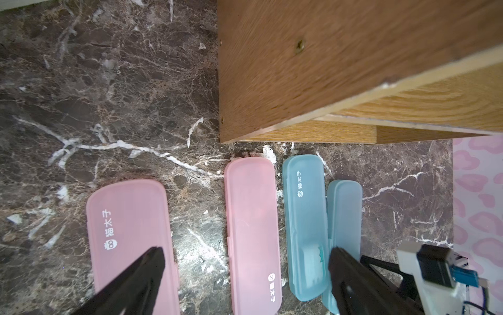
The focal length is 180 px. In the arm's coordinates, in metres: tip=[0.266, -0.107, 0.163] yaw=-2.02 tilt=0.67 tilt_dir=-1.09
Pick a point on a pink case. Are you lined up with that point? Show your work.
Pink case: pixel (128, 205)
Spot straight below the gripper: (196, 203)
Gap right in the image: about -0.074 m
Gap up in the image: about 0.008 m
Image right, in the arm's axes = (cos(yaw), sin(yaw)) = (cos(-2.02), sin(-2.02)) = (-0.434, -0.901)
Image up, in the arm's axes = (-sin(yaw), cos(yaw)) = (0.901, -0.434)
Move = gap right * image right + gap up * image up = -0.074 * (-0.434, -0.901) + 0.008 * (0.901, -0.434) = (0.039, 0.063) m
Goal = tip + move = (0.266, -0.107) + (0.039, 0.063) = (0.305, -0.044) m
Length of the move = sqrt(0.039^2 + 0.063^2) = 0.074 m
Lined up (within 0.02 m)? 0.074 >= 0.02, so no
